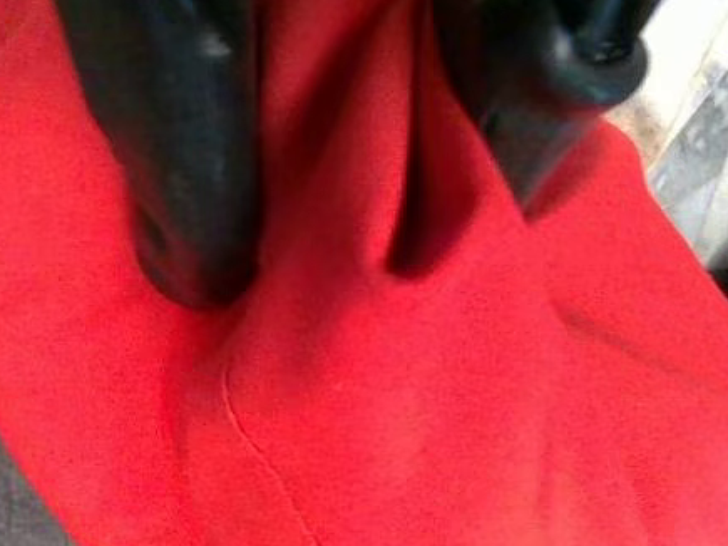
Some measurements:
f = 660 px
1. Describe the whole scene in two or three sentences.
Two black gripper fingers reach down from the top onto a red cloth that fills most of the view. The cloth is bunched into folds between the fingers, and a thin curved line runs down its lower part. Pale, blurry surfaces show at the upper right, and a grey patch shows at the lower left.
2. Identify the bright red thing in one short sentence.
It is a piece of soft cloth, possibly a garment.
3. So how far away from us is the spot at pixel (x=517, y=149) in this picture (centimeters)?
6.8 centimeters or so.
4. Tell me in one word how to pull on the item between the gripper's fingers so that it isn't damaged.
Gently
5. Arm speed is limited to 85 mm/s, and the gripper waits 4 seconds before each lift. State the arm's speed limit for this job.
85 mm/s
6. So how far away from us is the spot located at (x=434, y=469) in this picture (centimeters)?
The camera is 7.0 centimeters from the spot located at (x=434, y=469).
